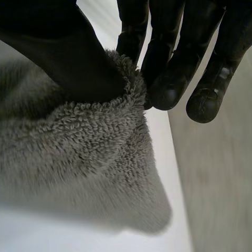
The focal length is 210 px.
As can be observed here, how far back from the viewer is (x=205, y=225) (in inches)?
22.11

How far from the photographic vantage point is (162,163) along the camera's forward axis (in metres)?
0.539

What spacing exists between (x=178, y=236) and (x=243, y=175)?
23.5cm

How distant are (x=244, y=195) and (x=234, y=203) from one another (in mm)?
35

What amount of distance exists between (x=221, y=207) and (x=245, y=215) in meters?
0.059

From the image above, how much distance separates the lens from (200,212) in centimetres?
57.6

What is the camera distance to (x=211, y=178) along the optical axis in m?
0.574

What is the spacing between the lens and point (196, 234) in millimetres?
571

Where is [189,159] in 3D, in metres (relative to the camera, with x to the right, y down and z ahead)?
(0.193, 0.101, 0.616)

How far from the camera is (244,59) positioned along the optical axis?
1.894ft

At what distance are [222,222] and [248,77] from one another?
0.406m

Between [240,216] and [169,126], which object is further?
[169,126]

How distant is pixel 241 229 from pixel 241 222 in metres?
0.017

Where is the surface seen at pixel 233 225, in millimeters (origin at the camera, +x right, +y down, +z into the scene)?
(283, 261, 525)

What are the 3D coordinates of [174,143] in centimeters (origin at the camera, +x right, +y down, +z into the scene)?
(15.4, 5.4, 64.9)

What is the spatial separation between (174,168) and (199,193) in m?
0.101

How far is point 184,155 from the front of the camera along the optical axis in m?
0.627

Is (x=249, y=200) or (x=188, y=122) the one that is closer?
(x=249, y=200)

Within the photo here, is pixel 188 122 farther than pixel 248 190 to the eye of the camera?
Yes

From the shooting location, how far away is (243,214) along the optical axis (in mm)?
518

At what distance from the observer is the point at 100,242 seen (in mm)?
270
